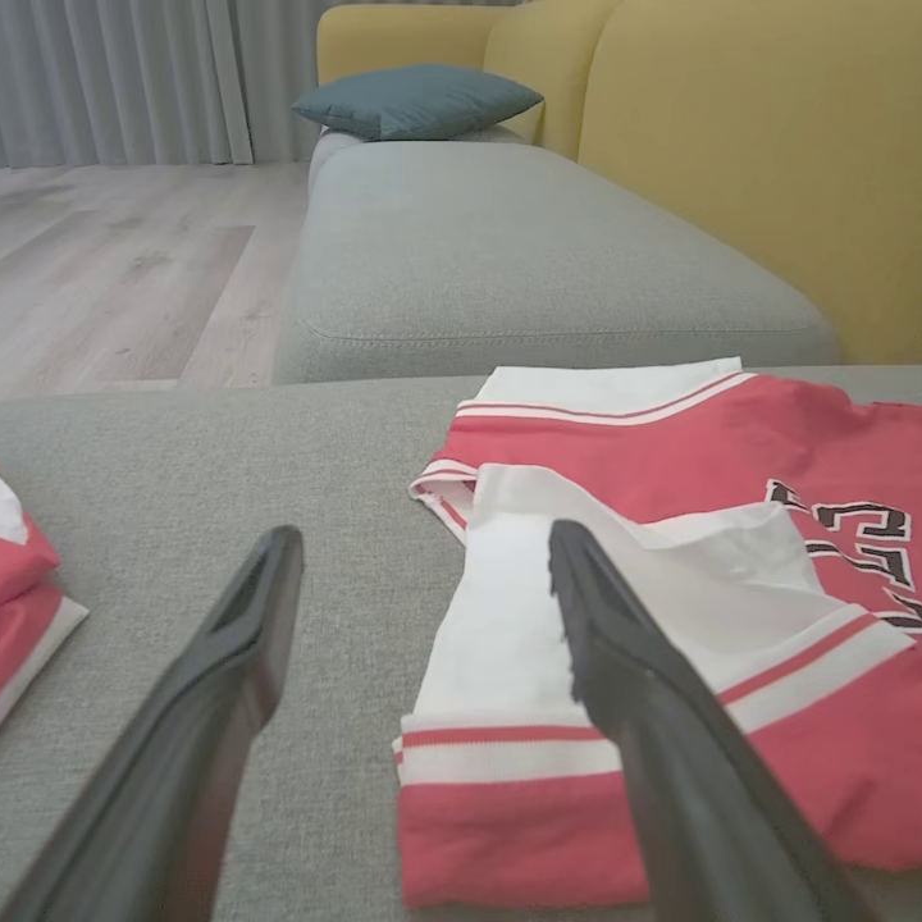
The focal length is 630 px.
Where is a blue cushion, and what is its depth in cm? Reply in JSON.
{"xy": [418, 99], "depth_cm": 146.9}
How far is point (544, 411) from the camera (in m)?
0.327
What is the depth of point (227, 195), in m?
2.638
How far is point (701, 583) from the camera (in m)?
0.186
